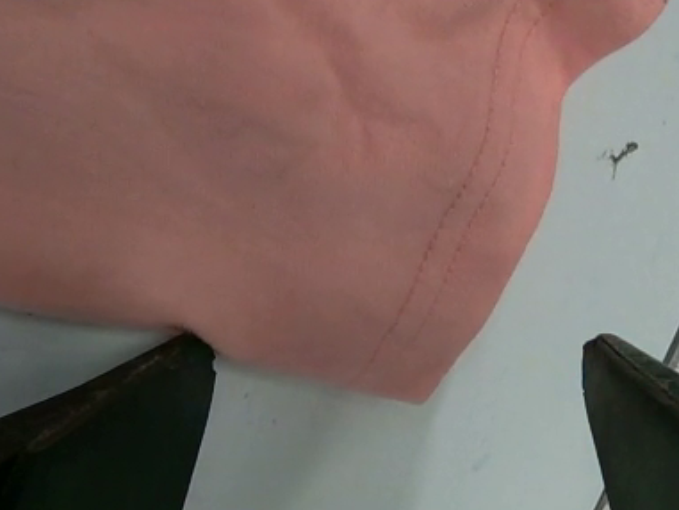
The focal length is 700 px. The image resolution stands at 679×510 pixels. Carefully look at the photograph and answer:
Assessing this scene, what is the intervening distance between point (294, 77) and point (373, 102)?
0.017 m

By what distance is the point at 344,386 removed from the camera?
168 mm

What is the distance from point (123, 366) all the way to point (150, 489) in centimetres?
2.3

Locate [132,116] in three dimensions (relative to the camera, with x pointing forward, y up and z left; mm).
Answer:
(133, 25, 38)

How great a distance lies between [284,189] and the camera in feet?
0.489

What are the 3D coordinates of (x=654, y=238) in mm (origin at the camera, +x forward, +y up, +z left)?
(224, 6, -106)

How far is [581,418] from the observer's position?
23.5cm

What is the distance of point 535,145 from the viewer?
156mm

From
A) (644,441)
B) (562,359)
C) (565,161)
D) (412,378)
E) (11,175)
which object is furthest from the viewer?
(562,359)

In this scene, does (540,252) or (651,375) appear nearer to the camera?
(651,375)

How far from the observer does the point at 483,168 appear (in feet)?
0.498

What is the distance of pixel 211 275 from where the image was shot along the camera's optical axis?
15.0 centimetres

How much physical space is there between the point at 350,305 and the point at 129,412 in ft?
0.185

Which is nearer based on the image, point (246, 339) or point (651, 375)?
point (651, 375)

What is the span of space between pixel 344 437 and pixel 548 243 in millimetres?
80

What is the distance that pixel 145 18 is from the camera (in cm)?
12.9

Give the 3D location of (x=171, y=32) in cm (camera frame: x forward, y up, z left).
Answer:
(13.1, 4.0, 3.0)

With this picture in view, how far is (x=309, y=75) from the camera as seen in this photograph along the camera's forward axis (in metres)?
0.143

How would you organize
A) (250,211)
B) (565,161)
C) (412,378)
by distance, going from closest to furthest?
(250,211), (412,378), (565,161)

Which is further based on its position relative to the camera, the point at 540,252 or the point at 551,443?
the point at 551,443

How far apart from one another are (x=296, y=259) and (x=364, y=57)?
0.045m

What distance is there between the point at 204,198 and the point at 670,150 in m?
0.152

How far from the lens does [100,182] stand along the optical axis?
0.134 m
